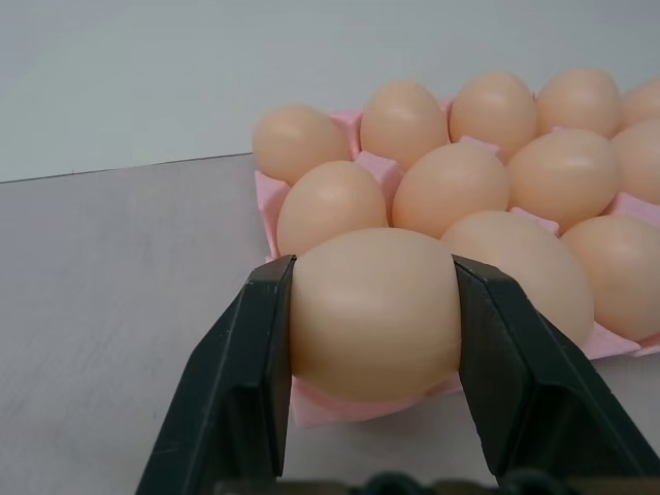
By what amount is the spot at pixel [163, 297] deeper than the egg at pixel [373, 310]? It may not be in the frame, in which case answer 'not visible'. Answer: 73mm
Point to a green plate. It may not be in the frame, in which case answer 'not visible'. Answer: not visible
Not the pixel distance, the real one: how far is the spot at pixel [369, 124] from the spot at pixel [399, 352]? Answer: 118mm
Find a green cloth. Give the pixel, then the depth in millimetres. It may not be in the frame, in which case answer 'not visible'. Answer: not visible
